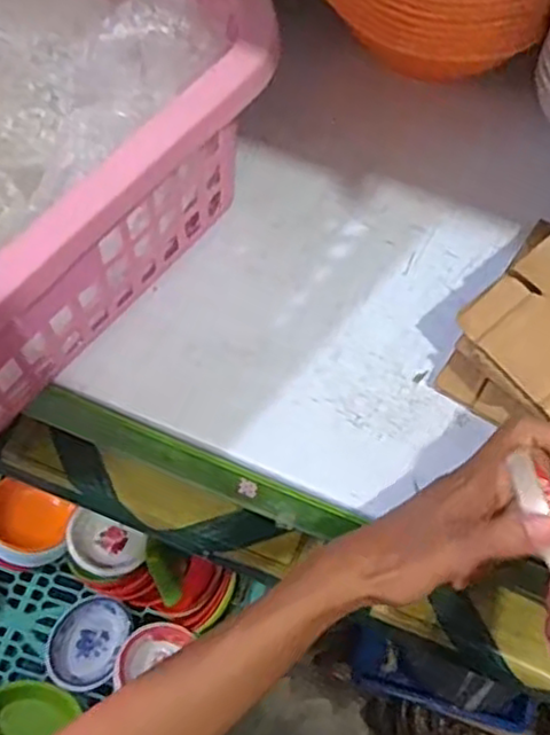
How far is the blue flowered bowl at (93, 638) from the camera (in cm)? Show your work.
Edge pixels: (105, 597), (65, 689)
Physical size ≈ 10.5 cm
Apparent size = √((105 - 65)² + (689 - 597)²) = 100 px
Focal length ≈ 760 px
Depth = focal length × physical size / apparent size = 760 × 10.5 / 100 = 79.8 cm
